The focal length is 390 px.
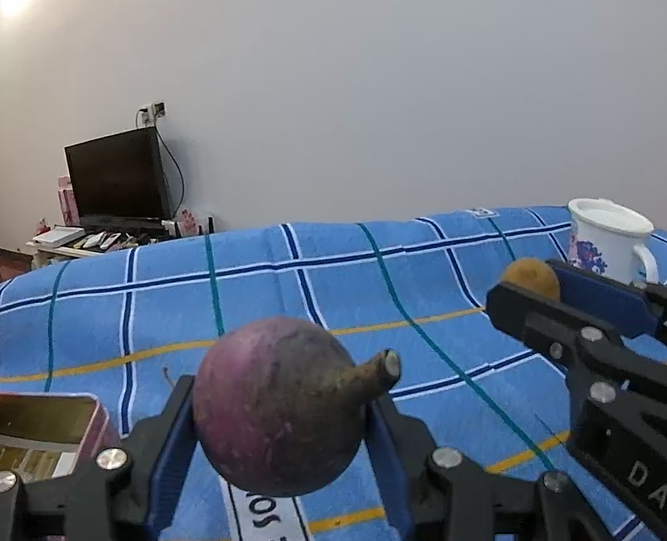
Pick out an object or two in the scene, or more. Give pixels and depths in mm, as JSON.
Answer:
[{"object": "blue checked cloth", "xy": [418, 297], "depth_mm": 350}, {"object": "round purple stemmed fruit", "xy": [282, 414], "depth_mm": 83}, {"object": "open gold tin", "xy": [38, 402], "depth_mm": 165}]

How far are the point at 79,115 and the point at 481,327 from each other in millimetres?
2392

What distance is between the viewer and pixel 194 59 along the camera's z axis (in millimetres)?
1416

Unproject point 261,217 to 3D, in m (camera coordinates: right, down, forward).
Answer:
(-0.298, -0.222, 1.589)

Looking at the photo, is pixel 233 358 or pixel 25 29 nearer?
pixel 233 358

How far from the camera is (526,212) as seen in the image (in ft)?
1.44

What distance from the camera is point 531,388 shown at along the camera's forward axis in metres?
0.24

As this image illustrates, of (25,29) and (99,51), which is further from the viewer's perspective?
(25,29)

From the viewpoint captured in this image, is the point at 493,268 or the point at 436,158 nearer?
the point at 493,268

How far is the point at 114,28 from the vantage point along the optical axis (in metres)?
1.49

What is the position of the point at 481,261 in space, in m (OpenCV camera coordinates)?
(0.154, -0.010, 0.380)

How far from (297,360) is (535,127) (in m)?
1.29

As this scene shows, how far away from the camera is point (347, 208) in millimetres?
1437

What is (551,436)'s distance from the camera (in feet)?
0.64

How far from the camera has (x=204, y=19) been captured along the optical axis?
4.351 feet

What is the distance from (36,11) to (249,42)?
195.2cm

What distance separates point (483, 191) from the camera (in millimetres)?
1225

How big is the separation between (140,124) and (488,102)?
152.8 cm
